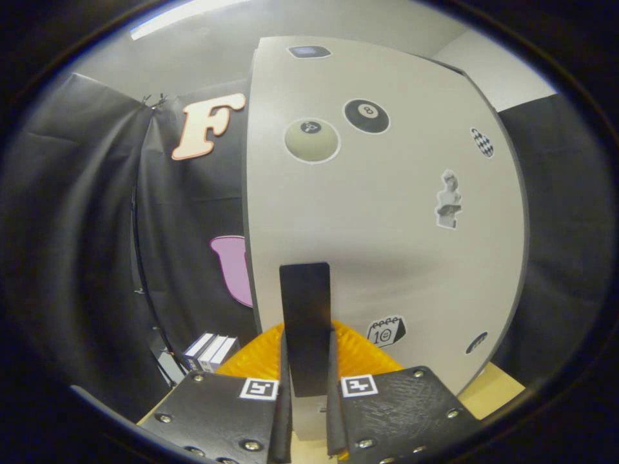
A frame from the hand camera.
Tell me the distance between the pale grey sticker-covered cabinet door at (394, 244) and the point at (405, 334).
~10.6 centimetres
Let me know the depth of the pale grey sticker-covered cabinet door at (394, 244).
~16.6 centimetres
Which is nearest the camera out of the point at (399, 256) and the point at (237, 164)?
the point at (399, 256)
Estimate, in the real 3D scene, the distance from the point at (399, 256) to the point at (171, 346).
~89.8 centimetres
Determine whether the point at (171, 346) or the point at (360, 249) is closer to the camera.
the point at (360, 249)
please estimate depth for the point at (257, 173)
~14.9 centimetres
